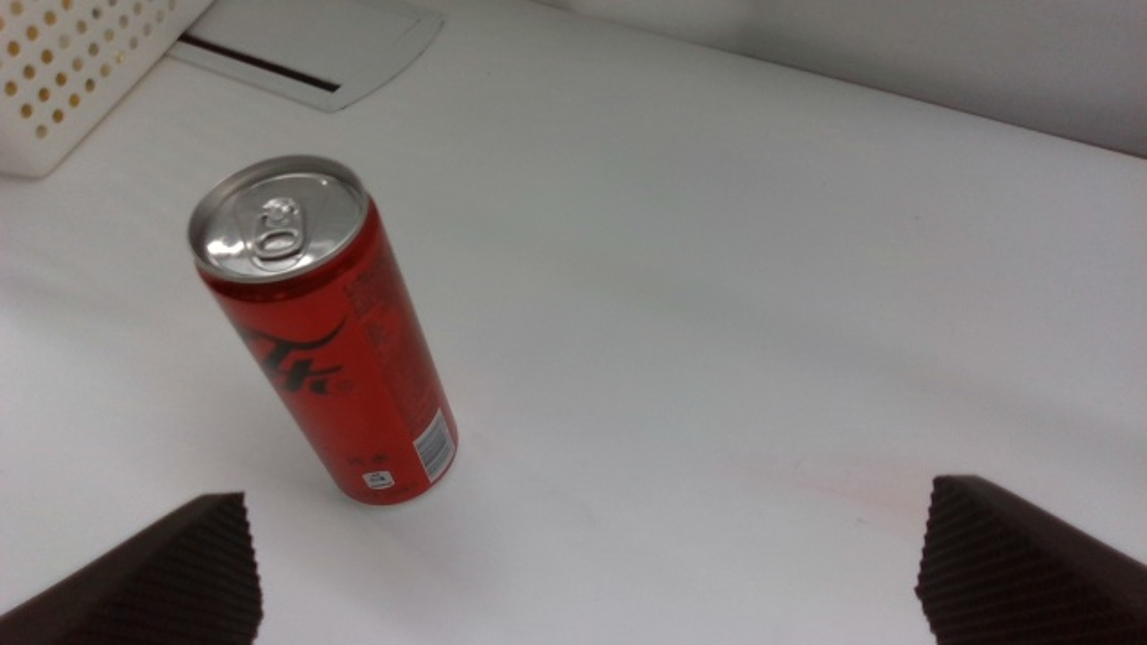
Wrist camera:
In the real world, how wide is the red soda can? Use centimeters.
5.1 centimeters.
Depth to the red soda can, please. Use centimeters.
23.1 centimeters.
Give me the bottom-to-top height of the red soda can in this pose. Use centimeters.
15.7 centimeters.
